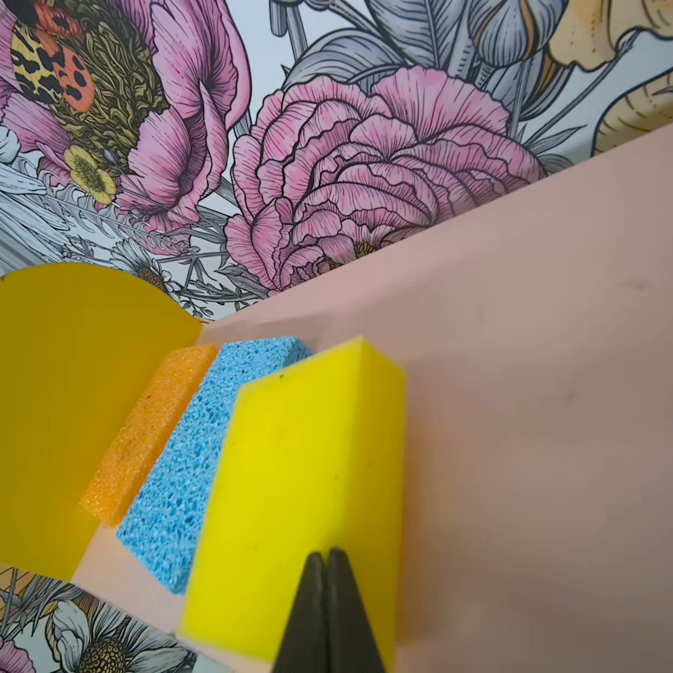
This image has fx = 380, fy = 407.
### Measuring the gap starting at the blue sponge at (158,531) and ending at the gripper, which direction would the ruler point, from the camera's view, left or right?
right

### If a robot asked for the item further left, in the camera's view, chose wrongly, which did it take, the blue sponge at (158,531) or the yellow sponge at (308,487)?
the yellow sponge

